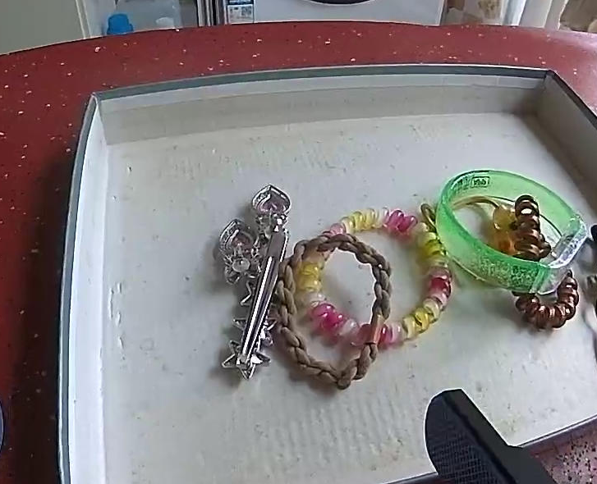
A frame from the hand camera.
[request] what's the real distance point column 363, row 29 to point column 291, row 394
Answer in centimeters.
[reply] 31.0 cm
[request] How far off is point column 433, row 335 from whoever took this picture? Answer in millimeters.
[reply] 203 mm
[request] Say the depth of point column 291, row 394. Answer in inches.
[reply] 7.2 in
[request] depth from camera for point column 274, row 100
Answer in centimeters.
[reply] 27.4 cm
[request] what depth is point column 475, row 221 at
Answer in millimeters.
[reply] 246 mm
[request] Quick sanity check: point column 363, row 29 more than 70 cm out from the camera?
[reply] No
